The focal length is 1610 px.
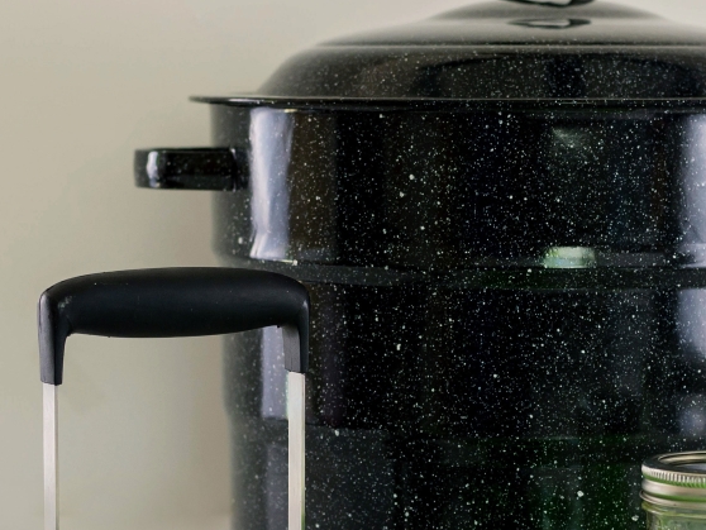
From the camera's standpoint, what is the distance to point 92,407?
1.22 meters

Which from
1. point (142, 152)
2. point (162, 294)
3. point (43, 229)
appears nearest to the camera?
point (162, 294)

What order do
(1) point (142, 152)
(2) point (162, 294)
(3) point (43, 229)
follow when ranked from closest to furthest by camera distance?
(2) point (162, 294) < (1) point (142, 152) < (3) point (43, 229)

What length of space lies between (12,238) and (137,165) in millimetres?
258

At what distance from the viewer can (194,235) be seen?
1203mm

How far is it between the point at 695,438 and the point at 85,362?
0.53 meters

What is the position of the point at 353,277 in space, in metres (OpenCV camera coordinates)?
(0.00, 0.01, 0.87)

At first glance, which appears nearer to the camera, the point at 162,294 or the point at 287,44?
the point at 162,294

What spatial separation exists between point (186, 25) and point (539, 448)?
512 millimetres

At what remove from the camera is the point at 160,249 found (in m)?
1.20

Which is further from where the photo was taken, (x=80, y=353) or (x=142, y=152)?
(x=80, y=353)

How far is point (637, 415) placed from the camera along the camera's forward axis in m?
0.84

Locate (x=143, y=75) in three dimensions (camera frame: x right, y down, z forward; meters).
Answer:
(-0.15, -0.14, 1.21)

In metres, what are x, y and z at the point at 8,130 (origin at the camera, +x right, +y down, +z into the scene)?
(-0.25, -0.10, 1.18)

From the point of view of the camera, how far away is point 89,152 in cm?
119

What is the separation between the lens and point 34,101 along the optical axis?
1182 millimetres

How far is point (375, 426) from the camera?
871 mm

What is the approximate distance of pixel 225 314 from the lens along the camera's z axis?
0.80 meters

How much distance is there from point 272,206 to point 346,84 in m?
0.08

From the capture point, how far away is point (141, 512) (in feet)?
4.01

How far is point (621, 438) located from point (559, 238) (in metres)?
0.11

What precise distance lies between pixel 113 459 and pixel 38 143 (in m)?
0.24

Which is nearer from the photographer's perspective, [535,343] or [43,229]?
[535,343]
